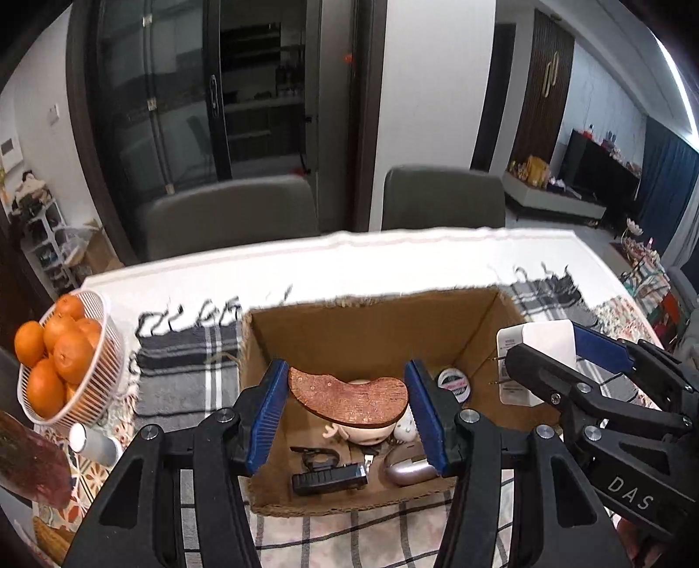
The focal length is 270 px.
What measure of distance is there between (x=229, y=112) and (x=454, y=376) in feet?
10.562

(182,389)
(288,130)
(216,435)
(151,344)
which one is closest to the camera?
(216,435)

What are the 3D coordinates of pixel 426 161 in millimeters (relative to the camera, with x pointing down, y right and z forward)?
(-725, 427, 1265)

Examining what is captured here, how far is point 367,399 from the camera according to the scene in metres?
0.108

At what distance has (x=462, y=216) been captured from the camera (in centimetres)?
60.9

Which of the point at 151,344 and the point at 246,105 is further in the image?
the point at 246,105

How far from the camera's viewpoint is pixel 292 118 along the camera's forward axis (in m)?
2.492

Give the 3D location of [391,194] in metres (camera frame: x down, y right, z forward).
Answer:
(-0.228, 0.099, 0.561)

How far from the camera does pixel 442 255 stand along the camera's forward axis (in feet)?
1.647

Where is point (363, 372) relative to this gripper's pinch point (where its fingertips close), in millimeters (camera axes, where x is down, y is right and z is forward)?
(49, 19, 162)

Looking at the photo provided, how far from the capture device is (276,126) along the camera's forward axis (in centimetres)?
252.3

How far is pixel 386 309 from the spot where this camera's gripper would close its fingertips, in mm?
98

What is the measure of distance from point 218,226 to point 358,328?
15.88 inches

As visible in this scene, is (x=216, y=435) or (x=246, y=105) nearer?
(x=216, y=435)

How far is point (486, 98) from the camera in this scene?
80.59 inches

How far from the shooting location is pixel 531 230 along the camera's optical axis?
1.993ft

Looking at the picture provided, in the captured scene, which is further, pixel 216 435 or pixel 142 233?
pixel 142 233

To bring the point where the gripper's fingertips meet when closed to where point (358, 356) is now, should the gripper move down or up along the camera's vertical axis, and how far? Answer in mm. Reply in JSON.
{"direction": "down", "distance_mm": 25}

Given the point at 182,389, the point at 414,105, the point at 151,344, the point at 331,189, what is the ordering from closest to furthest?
the point at 182,389
the point at 151,344
the point at 414,105
the point at 331,189

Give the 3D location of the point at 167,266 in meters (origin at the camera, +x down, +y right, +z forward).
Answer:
(-0.063, -0.364, 0.455)

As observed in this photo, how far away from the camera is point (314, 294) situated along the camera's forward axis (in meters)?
0.418

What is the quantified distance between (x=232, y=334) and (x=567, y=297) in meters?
0.640

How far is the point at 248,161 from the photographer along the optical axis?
2742 mm

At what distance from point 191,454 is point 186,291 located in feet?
1.381

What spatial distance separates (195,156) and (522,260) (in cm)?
143.8

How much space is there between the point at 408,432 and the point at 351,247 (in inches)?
13.88

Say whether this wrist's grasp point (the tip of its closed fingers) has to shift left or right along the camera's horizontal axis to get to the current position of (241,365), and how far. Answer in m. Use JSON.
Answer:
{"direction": "left", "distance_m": 0.069}
